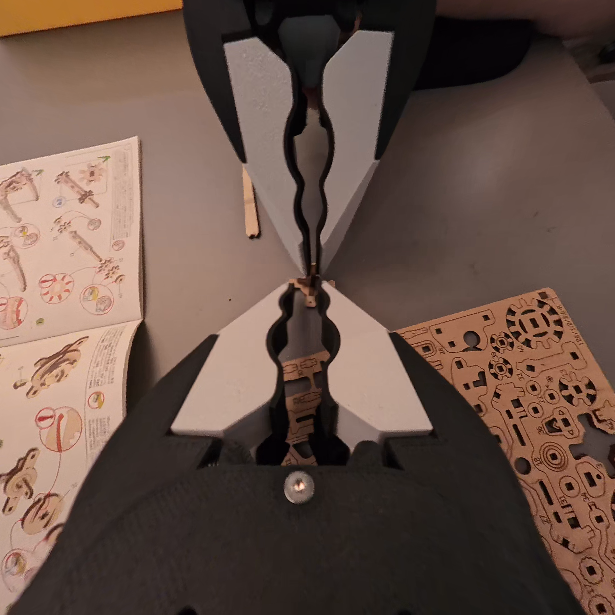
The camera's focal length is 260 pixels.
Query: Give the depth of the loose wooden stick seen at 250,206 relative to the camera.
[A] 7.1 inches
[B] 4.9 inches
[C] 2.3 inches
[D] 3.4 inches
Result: A
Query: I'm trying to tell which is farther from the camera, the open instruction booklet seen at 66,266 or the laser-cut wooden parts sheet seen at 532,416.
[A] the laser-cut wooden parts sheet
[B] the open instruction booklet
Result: B
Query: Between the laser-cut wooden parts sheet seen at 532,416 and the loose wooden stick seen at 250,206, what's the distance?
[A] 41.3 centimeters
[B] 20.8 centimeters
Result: B
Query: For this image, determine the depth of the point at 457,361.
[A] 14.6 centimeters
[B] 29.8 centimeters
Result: A
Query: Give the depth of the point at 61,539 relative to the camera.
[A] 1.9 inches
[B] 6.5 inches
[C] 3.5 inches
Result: A
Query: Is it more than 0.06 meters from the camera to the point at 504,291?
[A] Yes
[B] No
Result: A
